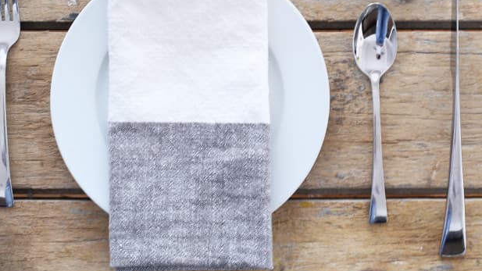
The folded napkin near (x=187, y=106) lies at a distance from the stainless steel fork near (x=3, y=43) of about 0.17 meters.
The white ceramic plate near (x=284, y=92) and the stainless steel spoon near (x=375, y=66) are 0.08 meters apart.
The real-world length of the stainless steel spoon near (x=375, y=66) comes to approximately 0.18 meters.
